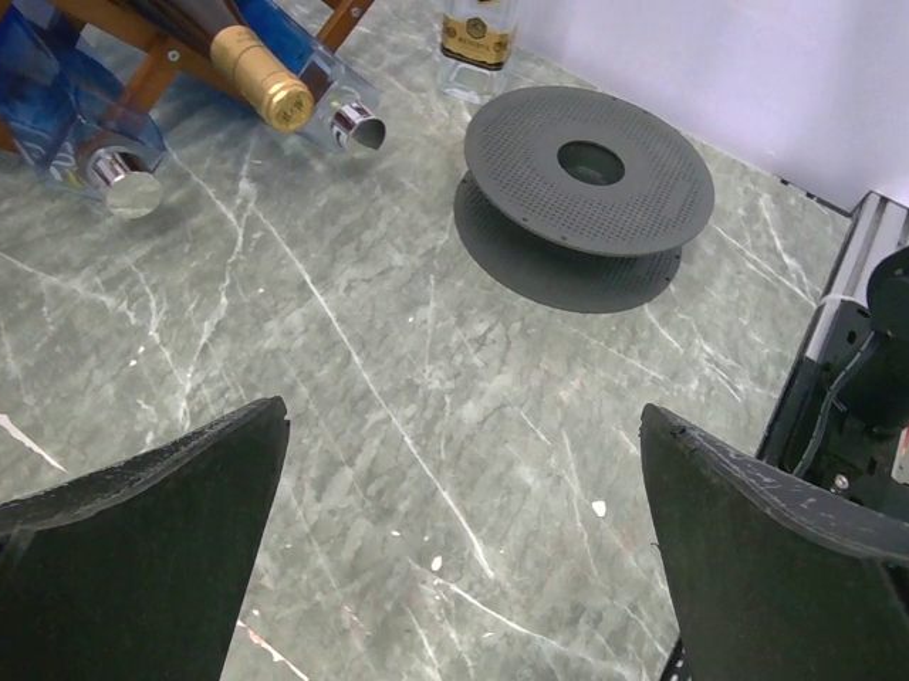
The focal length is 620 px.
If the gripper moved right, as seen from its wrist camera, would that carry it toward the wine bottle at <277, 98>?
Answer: no
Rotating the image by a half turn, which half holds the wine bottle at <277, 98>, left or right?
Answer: right
